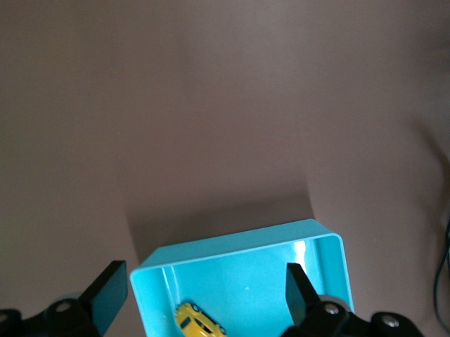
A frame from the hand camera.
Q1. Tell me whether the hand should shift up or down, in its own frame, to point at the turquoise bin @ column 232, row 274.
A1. down

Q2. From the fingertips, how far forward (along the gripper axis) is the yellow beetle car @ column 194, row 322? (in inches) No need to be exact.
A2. 12 in

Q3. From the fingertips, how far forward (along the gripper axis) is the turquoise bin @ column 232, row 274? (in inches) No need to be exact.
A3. 13 in

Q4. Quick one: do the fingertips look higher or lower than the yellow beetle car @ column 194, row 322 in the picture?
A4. higher

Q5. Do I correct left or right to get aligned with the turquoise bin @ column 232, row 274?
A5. right

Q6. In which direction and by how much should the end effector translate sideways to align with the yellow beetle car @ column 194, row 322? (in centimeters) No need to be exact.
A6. left by 5 cm

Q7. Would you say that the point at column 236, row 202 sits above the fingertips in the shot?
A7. yes

